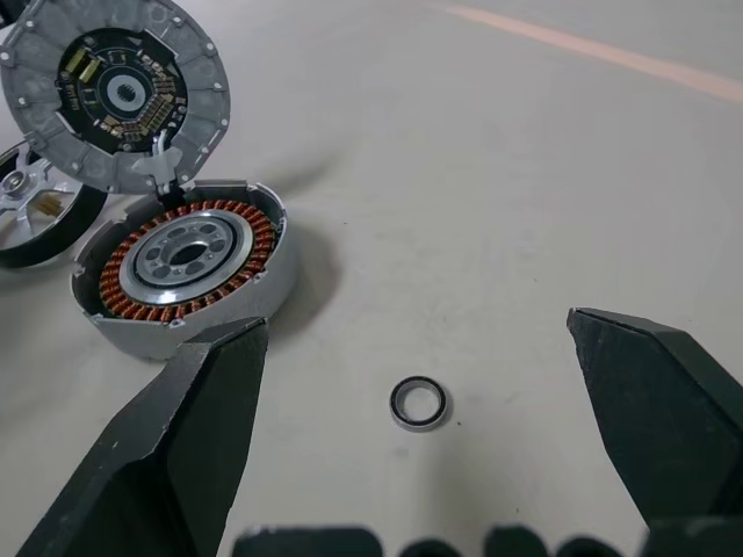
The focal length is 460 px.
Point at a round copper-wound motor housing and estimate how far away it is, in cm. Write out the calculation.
Position in the image: (137, 290)
Edges: (81, 308), (289, 224)
Size in the image = sqrt((289 - 81)^2 + (308 - 224)^2) = 224 px
True size: about 9.3 cm
Depth = focal length * true size / size in the image = 460 * 9.3 / 224 = 19.1 cm
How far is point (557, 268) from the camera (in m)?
0.201
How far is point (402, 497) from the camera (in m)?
0.142
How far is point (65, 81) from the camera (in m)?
0.198
